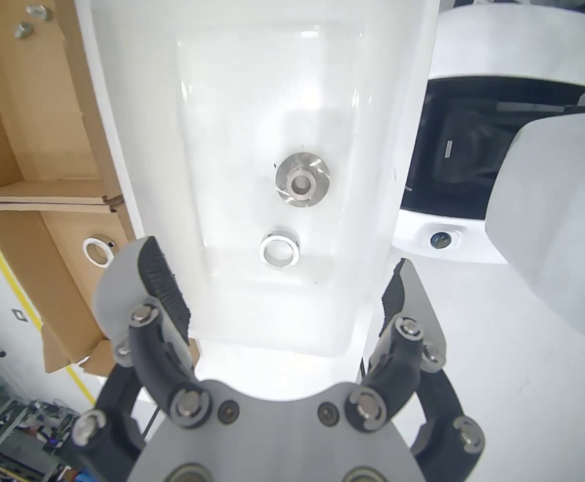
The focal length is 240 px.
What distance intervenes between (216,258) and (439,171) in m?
0.59

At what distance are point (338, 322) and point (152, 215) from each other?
0.953 feet

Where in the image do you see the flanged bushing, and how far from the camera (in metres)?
(303, 179), 0.234 metres

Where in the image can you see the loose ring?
[278, 251]

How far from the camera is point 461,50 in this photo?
0.44 m

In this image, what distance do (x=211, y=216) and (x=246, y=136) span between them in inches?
4.02

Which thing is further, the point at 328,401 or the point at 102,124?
the point at 102,124

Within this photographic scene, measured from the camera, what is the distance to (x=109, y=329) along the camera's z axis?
7.3cm

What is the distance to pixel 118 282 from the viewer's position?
0.08 meters

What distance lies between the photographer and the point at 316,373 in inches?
16.00

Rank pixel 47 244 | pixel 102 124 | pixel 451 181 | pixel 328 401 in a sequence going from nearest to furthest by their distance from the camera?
pixel 328 401 → pixel 102 124 → pixel 47 244 → pixel 451 181

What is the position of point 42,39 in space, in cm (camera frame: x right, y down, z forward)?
(-26.4, -21.5, 20.7)

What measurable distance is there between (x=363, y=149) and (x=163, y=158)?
21.5 cm

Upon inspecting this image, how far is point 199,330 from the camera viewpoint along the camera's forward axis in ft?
1.24

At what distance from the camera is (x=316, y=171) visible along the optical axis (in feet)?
0.77

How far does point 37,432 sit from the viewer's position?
2.40 meters

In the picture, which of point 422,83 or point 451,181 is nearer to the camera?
point 422,83

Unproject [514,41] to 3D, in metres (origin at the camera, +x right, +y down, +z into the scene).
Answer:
(0.423, -0.381, 0.423)

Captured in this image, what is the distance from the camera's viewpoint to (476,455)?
55 millimetres
